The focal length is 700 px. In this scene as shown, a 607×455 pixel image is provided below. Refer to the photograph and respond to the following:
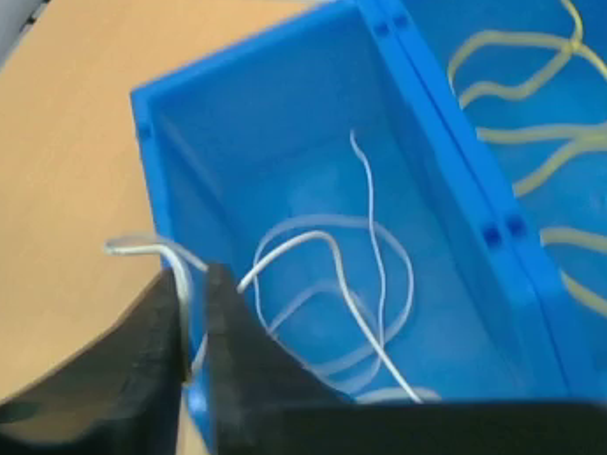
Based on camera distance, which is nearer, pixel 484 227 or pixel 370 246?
pixel 484 227

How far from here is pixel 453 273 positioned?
41.1 centimetres

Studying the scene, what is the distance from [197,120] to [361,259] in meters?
0.131

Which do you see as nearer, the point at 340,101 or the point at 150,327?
the point at 150,327

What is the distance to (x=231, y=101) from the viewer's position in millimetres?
416

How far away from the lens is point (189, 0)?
1.969ft

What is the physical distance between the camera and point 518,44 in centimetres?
44.1

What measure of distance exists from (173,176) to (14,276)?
201mm

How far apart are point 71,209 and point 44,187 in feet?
0.130

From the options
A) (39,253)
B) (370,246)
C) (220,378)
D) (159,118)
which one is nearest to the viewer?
(220,378)

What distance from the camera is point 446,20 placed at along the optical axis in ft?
1.347

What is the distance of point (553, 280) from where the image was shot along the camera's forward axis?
285 mm

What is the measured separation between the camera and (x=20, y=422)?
65 mm

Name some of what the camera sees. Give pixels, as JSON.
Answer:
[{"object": "white cable", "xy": [138, 241]}]

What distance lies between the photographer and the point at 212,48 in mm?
562

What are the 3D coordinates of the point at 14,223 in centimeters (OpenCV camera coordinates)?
(-22.9, -0.2, 53.1)

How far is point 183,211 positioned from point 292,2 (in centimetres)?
26.4

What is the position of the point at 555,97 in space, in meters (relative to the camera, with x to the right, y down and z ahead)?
(0.155, -0.081, 0.446)
